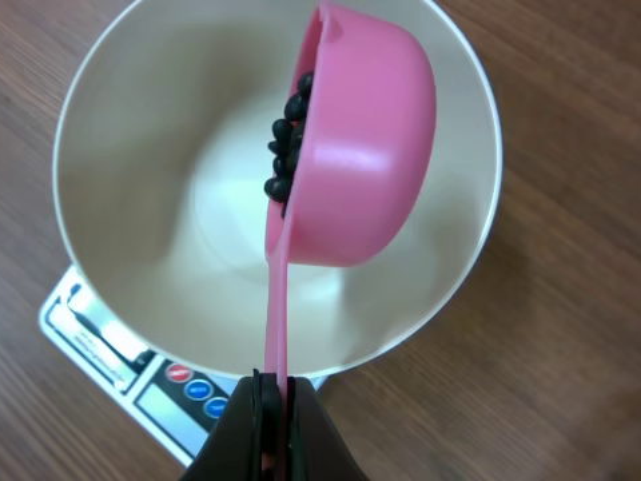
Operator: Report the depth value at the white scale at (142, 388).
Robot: 0.230 meters
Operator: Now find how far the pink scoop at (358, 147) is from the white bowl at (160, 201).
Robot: 0.140 meters
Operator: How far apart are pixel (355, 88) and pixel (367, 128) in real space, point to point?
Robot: 0.010 meters
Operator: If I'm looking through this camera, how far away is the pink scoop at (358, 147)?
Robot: 0.103 meters
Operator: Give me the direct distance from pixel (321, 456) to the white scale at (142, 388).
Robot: 0.202 meters
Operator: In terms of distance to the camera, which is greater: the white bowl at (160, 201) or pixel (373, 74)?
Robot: the white bowl at (160, 201)
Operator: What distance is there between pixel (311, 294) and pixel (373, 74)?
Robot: 0.126 meters
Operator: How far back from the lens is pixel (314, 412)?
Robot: 0.074 meters
